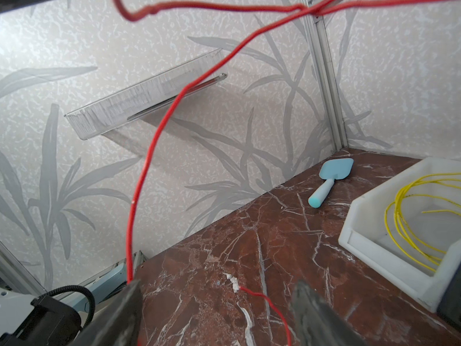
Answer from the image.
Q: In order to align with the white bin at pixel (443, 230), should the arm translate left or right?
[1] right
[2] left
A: [1] right
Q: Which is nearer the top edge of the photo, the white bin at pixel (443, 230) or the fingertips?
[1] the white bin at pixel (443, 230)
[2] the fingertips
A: [1] the white bin at pixel (443, 230)
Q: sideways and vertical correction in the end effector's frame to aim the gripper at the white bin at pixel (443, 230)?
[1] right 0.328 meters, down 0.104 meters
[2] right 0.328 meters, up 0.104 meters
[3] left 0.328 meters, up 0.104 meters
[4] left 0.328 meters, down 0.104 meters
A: [1] right 0.328 meters, down 0.104 meters
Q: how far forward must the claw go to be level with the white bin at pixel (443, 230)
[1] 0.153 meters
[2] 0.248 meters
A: [1] 0.153 meters
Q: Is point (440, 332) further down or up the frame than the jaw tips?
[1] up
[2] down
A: [2] down
